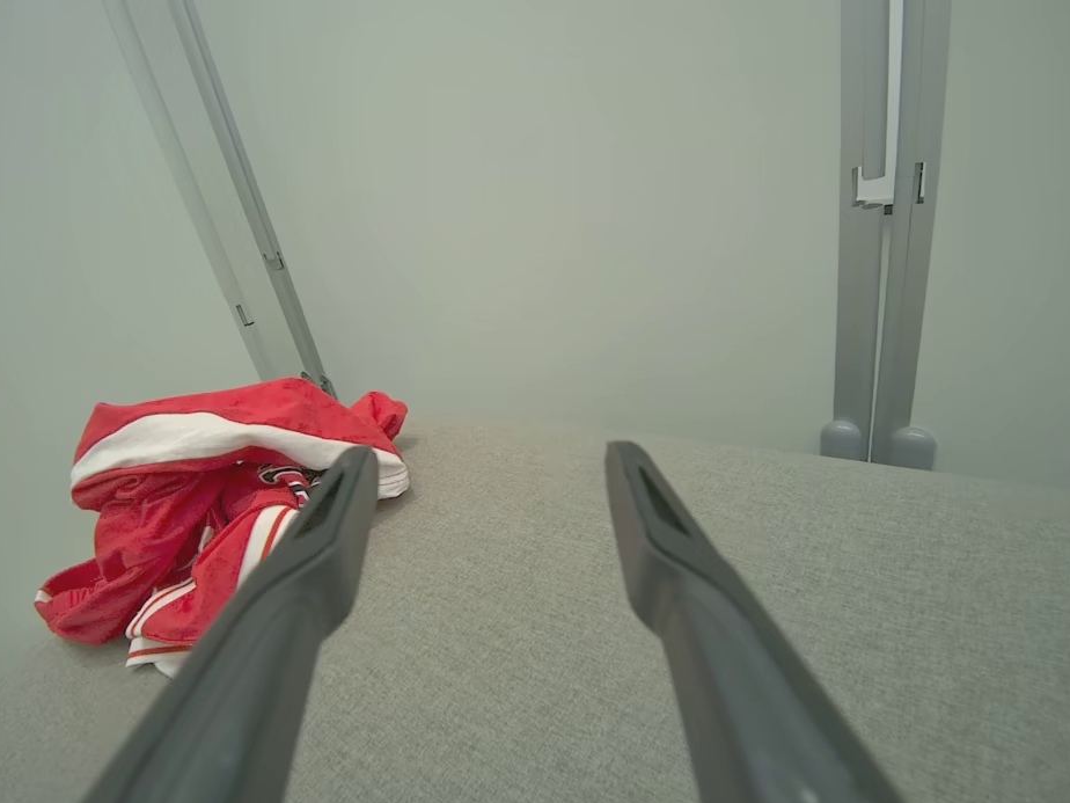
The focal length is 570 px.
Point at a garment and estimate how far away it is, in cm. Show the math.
Pixel: (199, 465)
Edges: (41, 614), (321, 391)
Size in pixels = sqrt((321 - 41)^2 + (614 - 391)^2) = 358 px
Real size: about 23.8 cm
Distance = focal length * real size / size in pixels = 570 * 23.8 / 358 = 37.9 cm
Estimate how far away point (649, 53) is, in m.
0.586
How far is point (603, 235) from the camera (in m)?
0.710
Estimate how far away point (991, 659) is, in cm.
21.8
